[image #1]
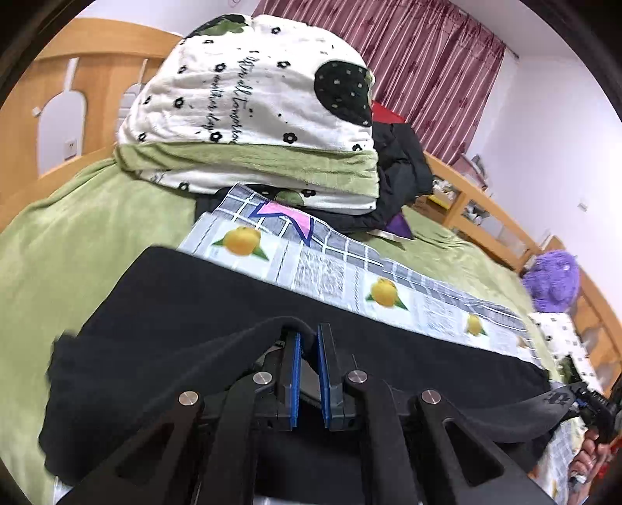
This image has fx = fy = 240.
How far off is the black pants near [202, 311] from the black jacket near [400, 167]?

~58.0 centimeters

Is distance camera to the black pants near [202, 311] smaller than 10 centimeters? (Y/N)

N

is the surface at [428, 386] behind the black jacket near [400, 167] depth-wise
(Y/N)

N

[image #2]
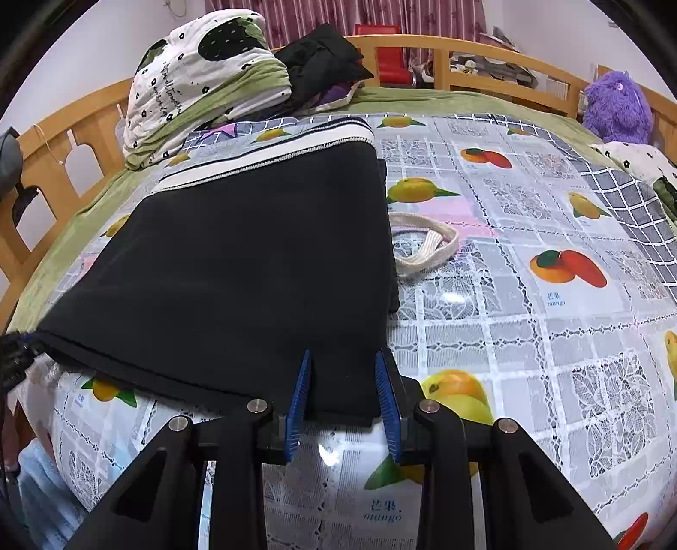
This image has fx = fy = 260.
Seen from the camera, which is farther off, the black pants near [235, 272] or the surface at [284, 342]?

the black pants near [235, 272]

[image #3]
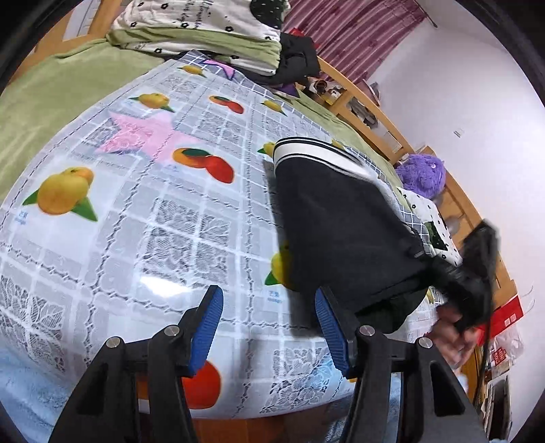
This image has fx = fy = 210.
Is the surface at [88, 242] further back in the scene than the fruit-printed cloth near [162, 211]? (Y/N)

N

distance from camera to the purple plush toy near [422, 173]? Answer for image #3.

~110.6 centimeters

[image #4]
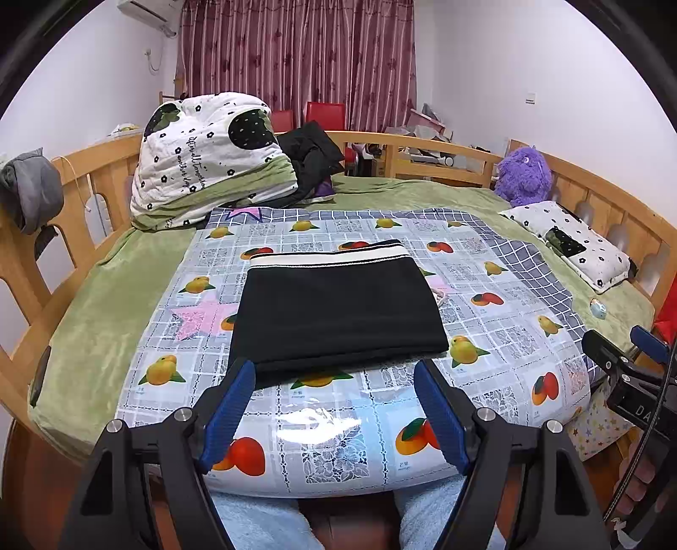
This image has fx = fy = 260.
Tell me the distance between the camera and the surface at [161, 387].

~30.5 centimeters

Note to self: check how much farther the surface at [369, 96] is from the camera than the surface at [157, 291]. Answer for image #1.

~18.5 centimeters

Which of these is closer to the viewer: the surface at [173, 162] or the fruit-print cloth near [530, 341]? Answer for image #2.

the fruit-print cloth near [530, 341]

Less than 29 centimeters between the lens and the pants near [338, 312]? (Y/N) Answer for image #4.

N

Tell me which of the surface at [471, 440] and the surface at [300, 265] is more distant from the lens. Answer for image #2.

the surface at [300, 265]

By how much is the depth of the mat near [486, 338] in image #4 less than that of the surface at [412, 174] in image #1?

15.3 centimeters

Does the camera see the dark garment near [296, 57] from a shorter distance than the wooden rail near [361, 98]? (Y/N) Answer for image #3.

Y

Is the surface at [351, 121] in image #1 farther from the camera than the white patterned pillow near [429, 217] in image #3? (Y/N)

N

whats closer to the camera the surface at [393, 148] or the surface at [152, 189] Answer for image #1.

the surface at [152, 189]

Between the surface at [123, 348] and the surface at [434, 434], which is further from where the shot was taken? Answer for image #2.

the surface at [123, 348]

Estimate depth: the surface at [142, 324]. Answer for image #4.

~41.2 centimeters

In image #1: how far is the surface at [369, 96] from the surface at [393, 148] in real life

~19.8 centimeters

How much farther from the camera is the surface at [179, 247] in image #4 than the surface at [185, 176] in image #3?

46.4 centimeters

